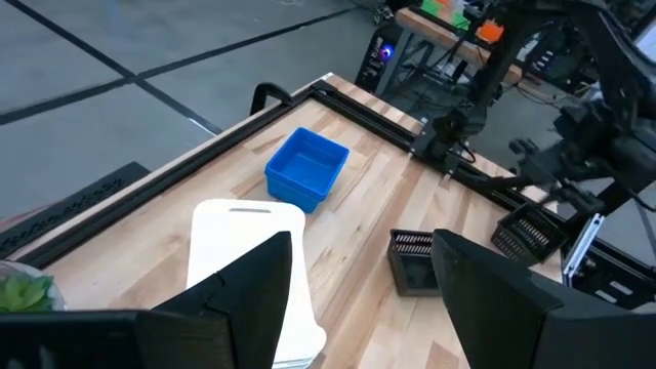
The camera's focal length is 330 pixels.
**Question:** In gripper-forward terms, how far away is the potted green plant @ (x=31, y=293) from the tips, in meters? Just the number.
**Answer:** 0.131

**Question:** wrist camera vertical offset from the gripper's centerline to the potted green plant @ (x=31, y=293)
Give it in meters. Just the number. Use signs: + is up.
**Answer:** -0.122

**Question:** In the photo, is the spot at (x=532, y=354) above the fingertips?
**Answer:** no

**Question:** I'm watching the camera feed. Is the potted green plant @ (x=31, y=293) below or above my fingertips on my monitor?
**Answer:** below

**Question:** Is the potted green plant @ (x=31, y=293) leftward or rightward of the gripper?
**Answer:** left

